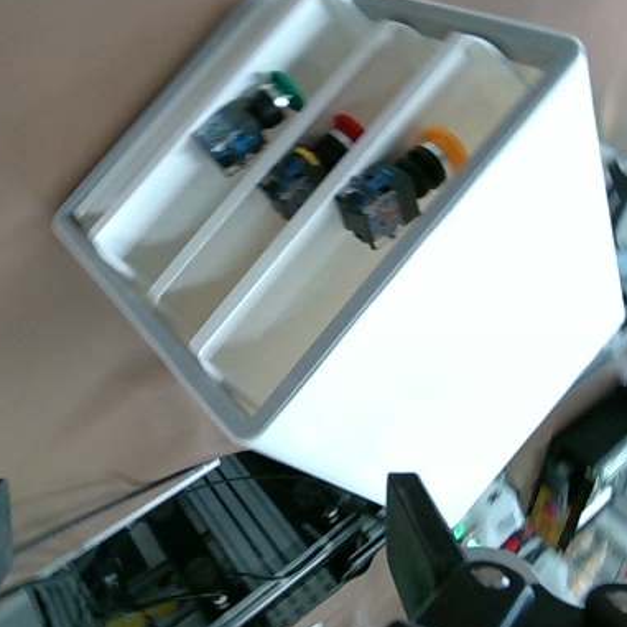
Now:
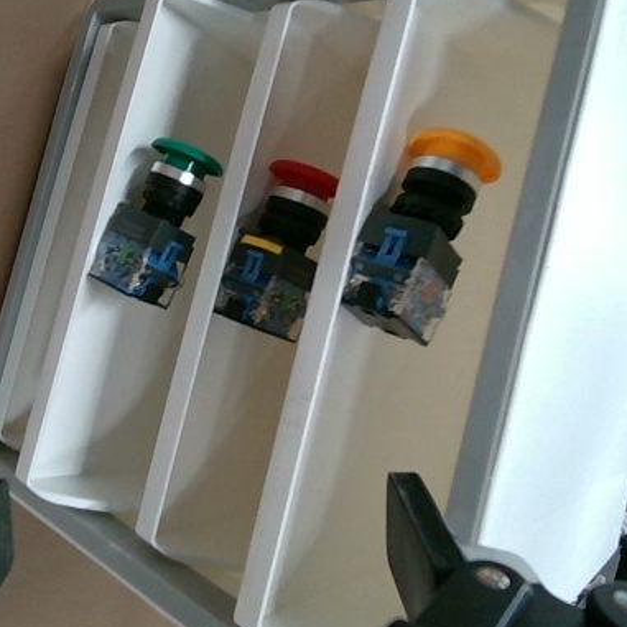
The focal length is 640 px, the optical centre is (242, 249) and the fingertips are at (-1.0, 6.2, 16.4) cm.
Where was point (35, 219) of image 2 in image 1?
[169, 90]
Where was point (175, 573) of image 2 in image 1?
[161, 321]
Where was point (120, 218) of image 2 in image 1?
[227, 108]
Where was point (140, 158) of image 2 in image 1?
[256, 78]
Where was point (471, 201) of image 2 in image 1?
[440, 181]
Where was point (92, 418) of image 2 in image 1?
[148, 227]
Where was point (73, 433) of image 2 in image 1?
[131, 229]
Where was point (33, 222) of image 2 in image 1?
[167, 92]
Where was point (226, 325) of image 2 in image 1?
[261, 198]
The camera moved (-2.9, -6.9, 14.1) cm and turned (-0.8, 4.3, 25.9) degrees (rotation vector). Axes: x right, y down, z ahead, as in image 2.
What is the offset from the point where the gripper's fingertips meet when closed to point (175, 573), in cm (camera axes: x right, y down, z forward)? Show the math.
In image 1: (161, 321)
Lens distortion: small
Corrected for the turn = (161, 321) rotated by (0.8, -4.3, -25.9) degrees = (152, 352)
Disparity in y = 352 - 573 = -221 px
Pixels from centre = 352 - 249 = 103 px
Depth = (focal length · move down - pixels from centre · move ahead) / disparity = (640 · (-6.9) - 103 · 14.1) / (-221) = (-4416 - 1452.3) / (-221) = -5868.3 / (-221) = 26.6 cm
Right of the camera = (x - centre x) · depth / focal length = (175 - 242) · 26.6 / 640 = -2.8 cm
Down from the camera = (y - centre y) · depth / focal length = (573 - 249) · 26.6 / 640 = 13.5 cm
Offset = (right, down, depth) - fingertips = (-2.8, 13.5, 26.6) - (-1.0, 6.2, 16.4) = (-1.8, 7.3, 10.2) cm
Would the fingertips close on that exact spot? no
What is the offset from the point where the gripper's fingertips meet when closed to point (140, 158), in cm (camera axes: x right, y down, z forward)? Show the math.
In image 1: (256, 78)
Lens distortion: small
Corrected for the turn = (256, 78) rotated by (0.8, -4.3, -25.9) degrees = (131, 90)
Disparity in y = 90 - 158 = -68 px
Pixels from centre = 90 - 249 = -159 px
Depth = (focal length · move down - pixels from centre · move ahead) / disparity = (640 · (-6.9) - (-159) · 14.1) / (-68) = (-4416 - (-2241.9)) / (-68) = -2174.1 / (-68) = 32.0 cm
Right of the camera = (x - centre x) · depth / focal length = (140 - 242) · 32.0 / 640 = -5.1 cm
Down from the camera = (y - centre y) · depth / focal length = (158 - 249) · 32.0 / 640 = -4.5 cm
Offset = (right, down, depth) - fingertips = (-5.1, -4.5, 32.0) - (-1.0, 6.2, 16.4) = (-4.1, -10.7, 15.6) cm
Would the fingertips close on that exact spot? no
